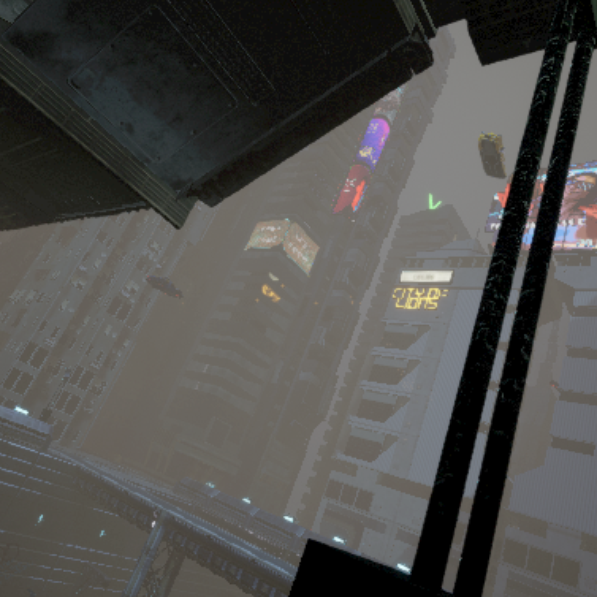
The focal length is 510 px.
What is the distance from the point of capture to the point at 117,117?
9957 mm

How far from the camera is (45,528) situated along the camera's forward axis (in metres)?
42.3

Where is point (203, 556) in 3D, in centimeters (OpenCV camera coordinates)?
(-587, 1592, 3174)

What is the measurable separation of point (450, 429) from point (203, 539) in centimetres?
3456

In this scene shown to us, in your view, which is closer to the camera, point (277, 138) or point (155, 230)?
point (277, 138)

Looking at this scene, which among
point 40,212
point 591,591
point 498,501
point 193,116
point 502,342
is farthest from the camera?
point 502,342

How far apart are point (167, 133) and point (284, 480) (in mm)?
76345

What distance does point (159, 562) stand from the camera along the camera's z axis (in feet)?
167

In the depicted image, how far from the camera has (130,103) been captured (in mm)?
9762

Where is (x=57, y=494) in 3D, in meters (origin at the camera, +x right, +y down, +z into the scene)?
(-20.01, 16.26, 42.75)

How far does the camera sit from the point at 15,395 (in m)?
53.2

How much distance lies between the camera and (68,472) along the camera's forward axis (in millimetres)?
43372

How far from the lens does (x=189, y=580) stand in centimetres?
5349

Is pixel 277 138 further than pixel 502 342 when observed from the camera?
No

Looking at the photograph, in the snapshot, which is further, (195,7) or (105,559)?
(105,559)

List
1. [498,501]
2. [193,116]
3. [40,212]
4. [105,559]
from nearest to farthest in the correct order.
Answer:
[498,501], [193,116], [40,212], [105,559]

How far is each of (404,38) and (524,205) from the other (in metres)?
8.86

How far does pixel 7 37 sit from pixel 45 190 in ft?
18.0

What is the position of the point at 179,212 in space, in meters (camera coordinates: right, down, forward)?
(-2.69, -1.97, 11.52)

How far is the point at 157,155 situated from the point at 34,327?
50777 mm

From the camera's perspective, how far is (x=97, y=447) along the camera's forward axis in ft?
252

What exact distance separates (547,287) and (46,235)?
70709 mm

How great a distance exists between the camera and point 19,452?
40397 mm
